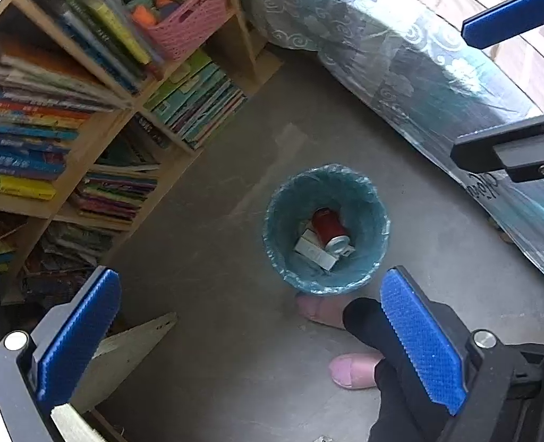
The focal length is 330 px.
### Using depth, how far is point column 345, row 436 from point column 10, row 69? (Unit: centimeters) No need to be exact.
114 cm.

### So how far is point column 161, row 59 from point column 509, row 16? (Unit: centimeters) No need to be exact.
58 cm.

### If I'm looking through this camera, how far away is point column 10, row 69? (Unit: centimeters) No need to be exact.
30 cm.

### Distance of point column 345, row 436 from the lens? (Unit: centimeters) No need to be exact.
81 cm.

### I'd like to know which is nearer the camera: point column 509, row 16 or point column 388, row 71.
Point column 509, row 16.

